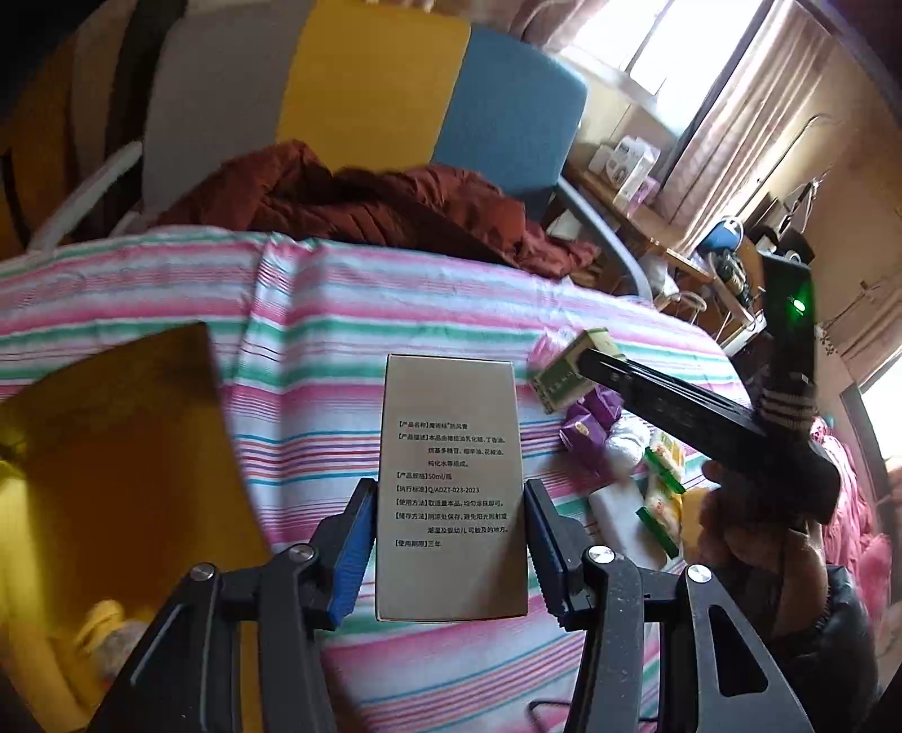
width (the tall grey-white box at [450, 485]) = 47 millimetres.
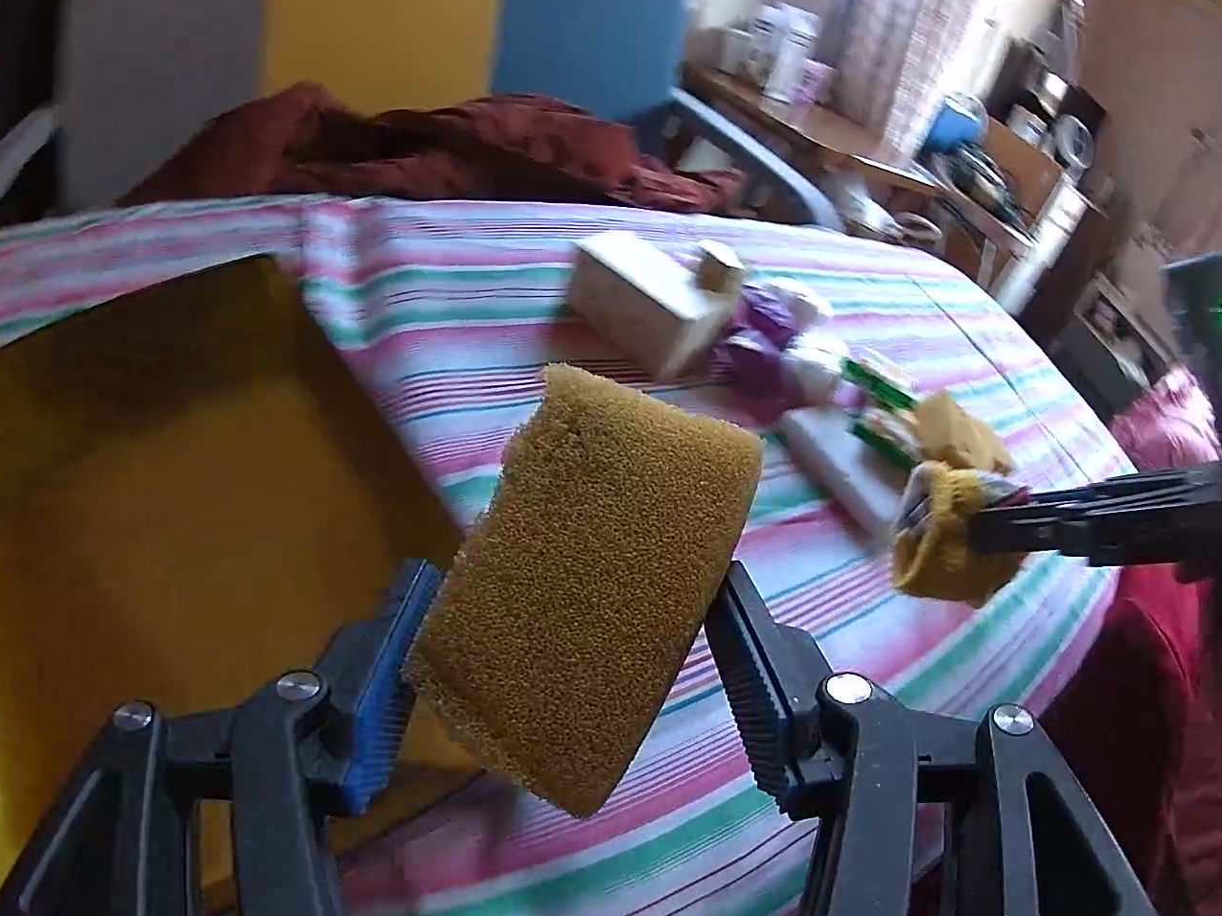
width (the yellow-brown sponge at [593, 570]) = 45 millimetres.
